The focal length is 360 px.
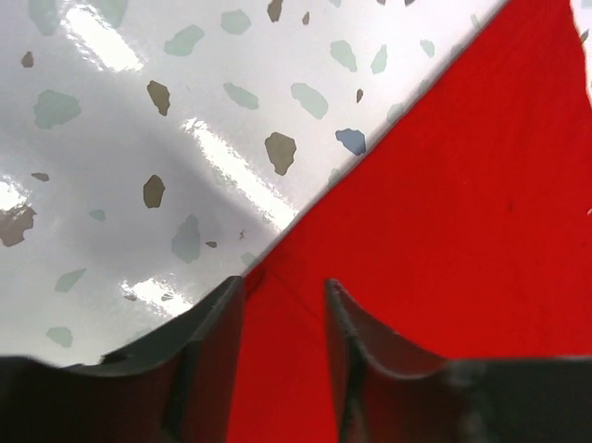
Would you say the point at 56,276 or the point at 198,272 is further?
the point at 198,272

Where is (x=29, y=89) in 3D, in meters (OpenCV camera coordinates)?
(-0.092, -0.046, 0.125)

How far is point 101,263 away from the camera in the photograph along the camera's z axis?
0.151 m

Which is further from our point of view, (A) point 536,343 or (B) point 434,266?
(A) point 536,343

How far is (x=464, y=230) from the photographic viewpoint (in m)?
0.229

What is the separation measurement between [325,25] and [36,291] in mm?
165

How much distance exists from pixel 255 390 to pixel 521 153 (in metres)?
0.220

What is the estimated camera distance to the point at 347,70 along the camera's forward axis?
0.170 metres

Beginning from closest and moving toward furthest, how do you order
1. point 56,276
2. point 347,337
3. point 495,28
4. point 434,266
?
point 347,337, point 56,276, point 495,28, point 434,266

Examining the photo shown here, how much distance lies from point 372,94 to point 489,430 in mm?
171

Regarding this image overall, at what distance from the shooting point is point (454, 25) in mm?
185

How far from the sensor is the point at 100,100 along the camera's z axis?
13.5 cm

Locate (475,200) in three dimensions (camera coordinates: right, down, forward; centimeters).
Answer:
(11.4, -1.3, 22.5)

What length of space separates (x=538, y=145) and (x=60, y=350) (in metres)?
0.293

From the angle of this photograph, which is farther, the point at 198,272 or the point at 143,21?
the point at 198,272

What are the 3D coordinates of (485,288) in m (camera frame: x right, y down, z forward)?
(0.137, 0.048, 0.256)

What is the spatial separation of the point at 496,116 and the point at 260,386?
0.208 m

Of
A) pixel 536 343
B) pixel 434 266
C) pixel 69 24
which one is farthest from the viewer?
pixel 536 343

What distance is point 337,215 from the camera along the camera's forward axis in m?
0.187

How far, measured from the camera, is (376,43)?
0.171 m

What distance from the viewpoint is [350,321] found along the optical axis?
95mm

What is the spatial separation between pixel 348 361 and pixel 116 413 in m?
0.043

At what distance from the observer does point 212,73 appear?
147 mm
